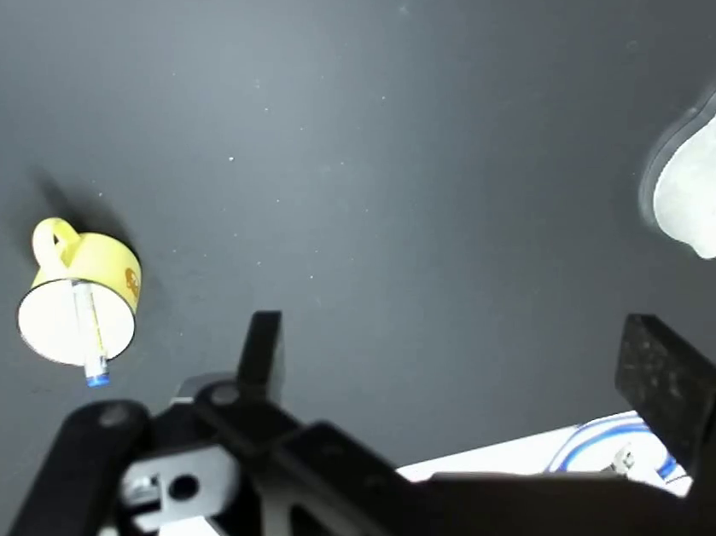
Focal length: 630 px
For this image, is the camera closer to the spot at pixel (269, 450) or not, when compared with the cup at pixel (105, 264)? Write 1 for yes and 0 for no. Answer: 1
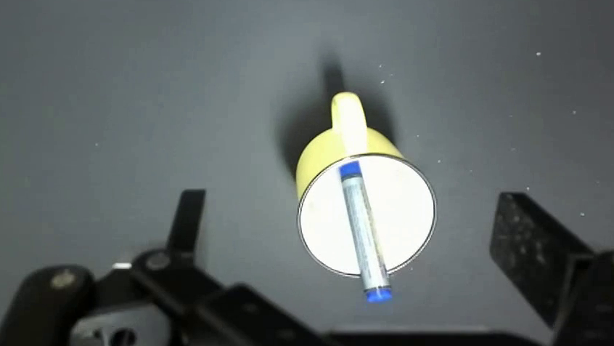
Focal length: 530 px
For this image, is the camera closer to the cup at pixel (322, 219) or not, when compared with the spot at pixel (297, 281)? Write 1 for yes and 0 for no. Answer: 1
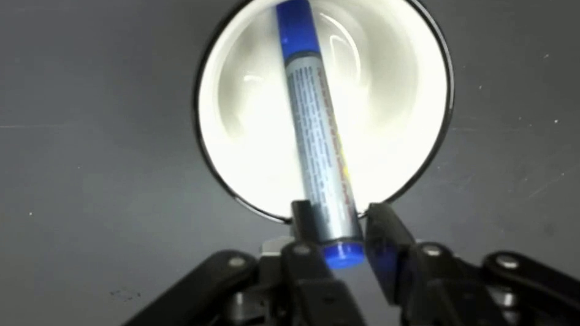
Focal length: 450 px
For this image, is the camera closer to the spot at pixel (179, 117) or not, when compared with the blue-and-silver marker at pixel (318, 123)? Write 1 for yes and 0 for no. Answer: 0
